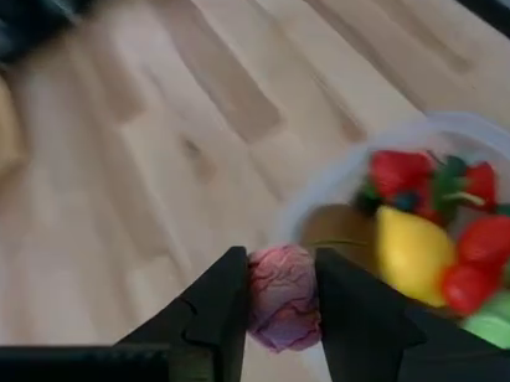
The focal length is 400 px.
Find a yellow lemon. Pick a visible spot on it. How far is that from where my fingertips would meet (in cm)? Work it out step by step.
Where the fingertips would meet: at (288, 268), depth ≈ 11.0 cm
Yellow lemon: at (412, 256), depth ≈ 22.1 cm
Forward = object depth − fingertip depth = 22.1 − 11.0 = 11.1 cm
Right of the fingertips ≈ 7.9 cm
Down from the fingertips ≈ 1.3 cm
Total distance = √(forward² + right² + down²) = √(11.1² + 7.9² + 1.3²) = 13.7 cm
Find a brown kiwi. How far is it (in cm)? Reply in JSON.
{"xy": [339, 230], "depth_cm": 23.4}
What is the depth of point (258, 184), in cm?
31.2
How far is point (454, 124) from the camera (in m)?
0.287
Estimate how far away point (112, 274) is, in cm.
31.5
